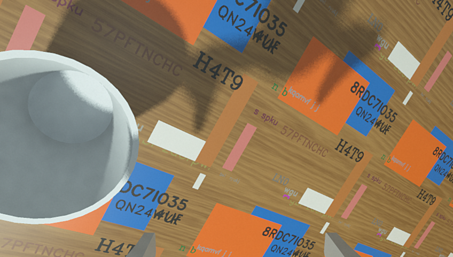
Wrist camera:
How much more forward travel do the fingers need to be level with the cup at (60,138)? Approximately 52 millimeters
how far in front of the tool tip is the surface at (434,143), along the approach Approximately 192 millimeters
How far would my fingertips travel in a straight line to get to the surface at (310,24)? Approximately 184 millimeters
